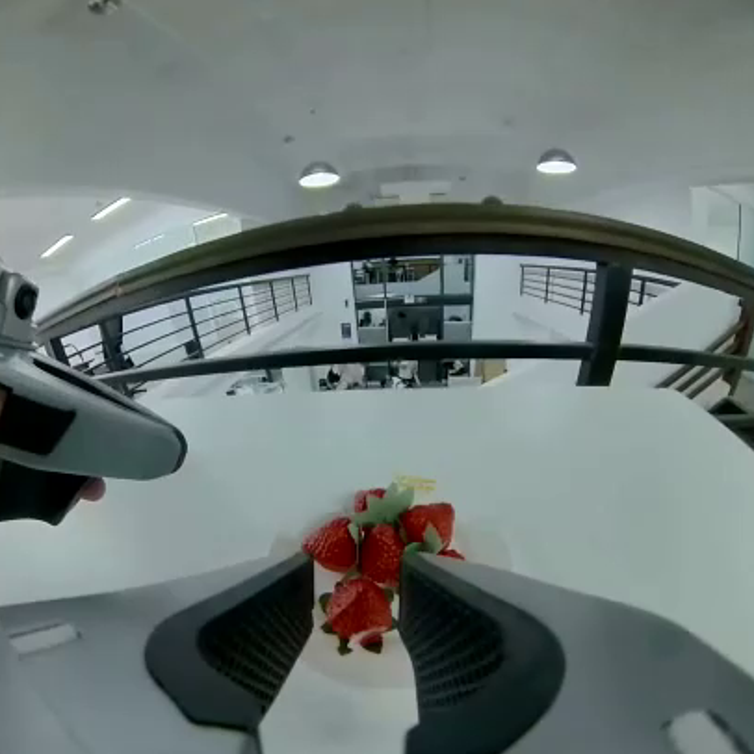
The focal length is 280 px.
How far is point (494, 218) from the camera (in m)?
0.347
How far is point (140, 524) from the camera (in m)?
0.204
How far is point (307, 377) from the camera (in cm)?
781.5
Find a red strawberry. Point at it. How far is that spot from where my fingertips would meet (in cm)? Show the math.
Where the fingertips would meet: at (345, 548), depth ~ 10.7 cm
Red strawberry: at (331, 543), depth ~ 15.3 cm
Forward = object depth - fingertip depth = 15.3 - 10.7 = 4.6 cm
Right of the fingertips ~ -1.1 cm
Down from the fingertips ~ 2.0 cm
Distance = sqrt(forward**2 + right**2 + down**2) = sqrt(4.6**2 + (-1.1)**2 + 2.0**2) = 5.1 cm
